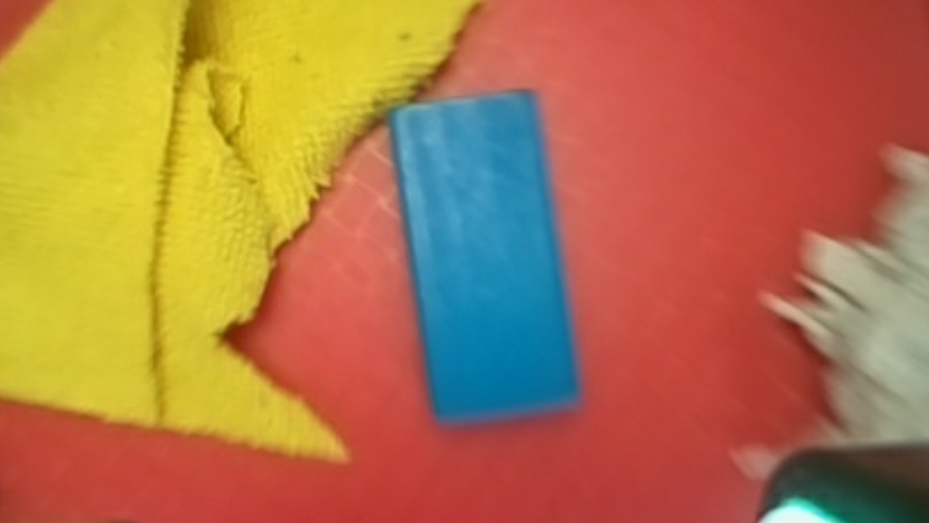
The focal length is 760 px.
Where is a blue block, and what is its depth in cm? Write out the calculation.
Pixel: (485, 254)
Opposite edges: (461, 99), (510, 420)
Span in pixels = sqrt((510 - 461)^2 + (420 - 99)^2) = 325 px
True span ≈ 6.2 cm
Distance = focal length * true span / span in pixels = 760 * 6.2 / 325 = 14.5 cm
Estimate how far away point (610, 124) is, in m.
0.160
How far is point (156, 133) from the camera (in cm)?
13.8
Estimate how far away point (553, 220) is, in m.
0.146
